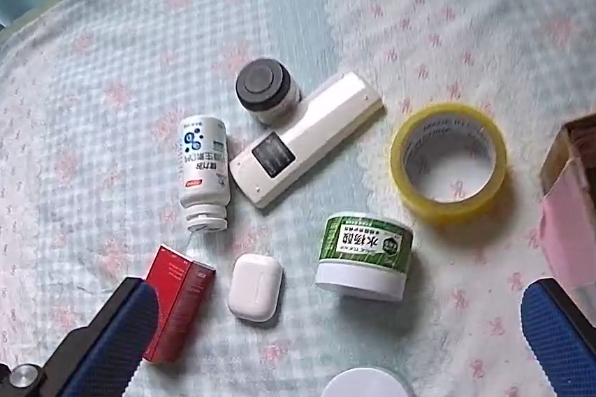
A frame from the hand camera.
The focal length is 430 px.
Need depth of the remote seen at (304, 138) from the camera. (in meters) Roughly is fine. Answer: 0.40 m
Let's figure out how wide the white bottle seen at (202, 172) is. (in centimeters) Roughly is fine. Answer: 4 cm
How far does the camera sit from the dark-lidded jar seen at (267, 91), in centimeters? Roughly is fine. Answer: 39 cm
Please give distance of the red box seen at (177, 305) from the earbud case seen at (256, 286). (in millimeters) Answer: 75 mm
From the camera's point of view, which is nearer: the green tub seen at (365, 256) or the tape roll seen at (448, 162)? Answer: the green tub
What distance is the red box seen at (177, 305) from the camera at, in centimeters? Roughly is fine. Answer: 34 cm
